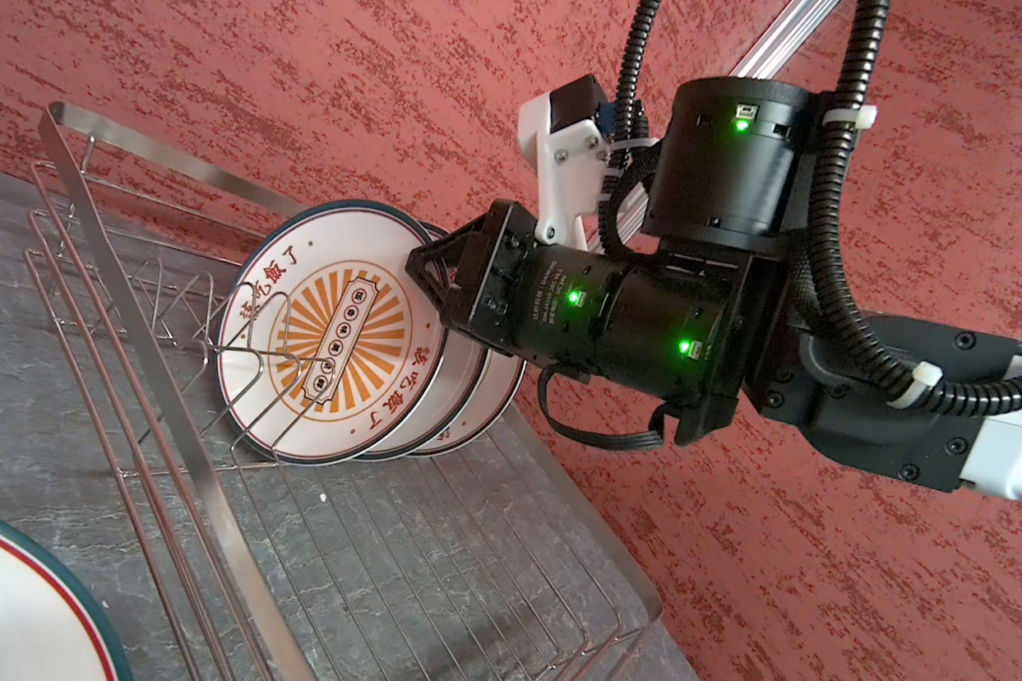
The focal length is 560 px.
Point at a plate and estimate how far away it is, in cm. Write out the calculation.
Position in the image: (331, 330)
Opposite edges: (306, 211), (351, 456)
Apparent size = sqrt((351 - 306)^2 + (456 - 211)^2) = 249 px
Actual size: about 17.8 cm
Depth = focal length * actual size / apparent size = 560 * 17.8 / 249 = 40.0 cm
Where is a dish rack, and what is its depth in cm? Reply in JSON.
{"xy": [409, 621], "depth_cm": 38.8}
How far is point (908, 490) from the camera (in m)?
0.605
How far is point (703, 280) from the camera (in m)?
0.231
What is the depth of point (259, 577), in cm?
19.1
